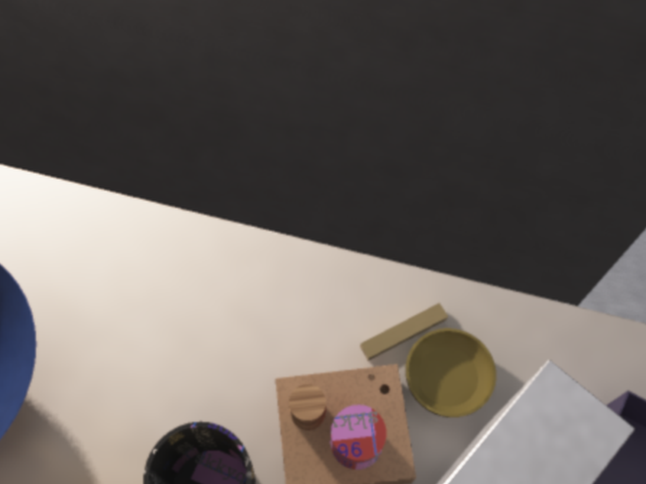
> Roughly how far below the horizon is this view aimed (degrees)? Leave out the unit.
66
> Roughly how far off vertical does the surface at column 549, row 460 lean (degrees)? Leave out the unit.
90
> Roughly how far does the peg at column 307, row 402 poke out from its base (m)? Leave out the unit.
0.042
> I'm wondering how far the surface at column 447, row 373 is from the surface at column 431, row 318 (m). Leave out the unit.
0.054
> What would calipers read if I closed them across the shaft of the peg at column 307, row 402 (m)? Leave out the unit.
0.031
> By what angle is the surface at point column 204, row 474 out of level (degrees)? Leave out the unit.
0
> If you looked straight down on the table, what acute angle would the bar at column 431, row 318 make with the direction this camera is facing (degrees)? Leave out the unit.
61
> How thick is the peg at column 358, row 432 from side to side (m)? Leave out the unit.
0.045
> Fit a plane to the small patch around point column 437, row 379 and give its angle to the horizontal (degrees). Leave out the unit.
0
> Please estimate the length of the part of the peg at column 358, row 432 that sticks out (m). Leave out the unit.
0.049
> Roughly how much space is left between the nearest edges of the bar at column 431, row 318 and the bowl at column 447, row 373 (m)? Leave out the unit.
0.010
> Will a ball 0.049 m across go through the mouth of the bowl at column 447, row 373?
Yes.
